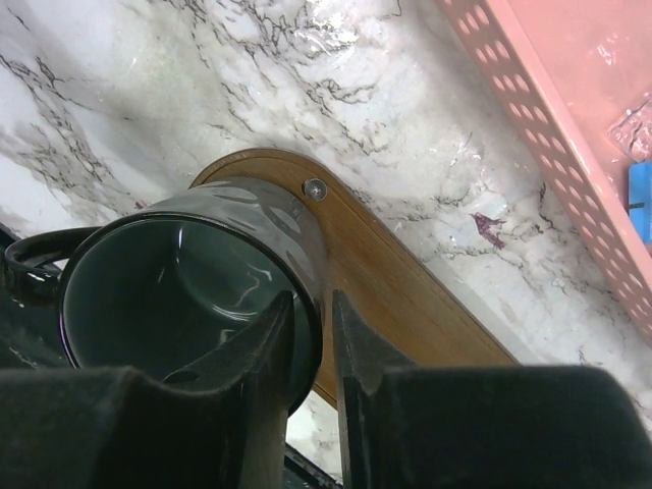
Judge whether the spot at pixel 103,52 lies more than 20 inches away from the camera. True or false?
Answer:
false
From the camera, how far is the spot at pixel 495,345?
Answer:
8.9 inches
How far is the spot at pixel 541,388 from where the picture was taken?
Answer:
1.3 inches
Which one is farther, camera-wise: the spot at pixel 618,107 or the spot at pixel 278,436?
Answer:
the spot at pixel 618,107
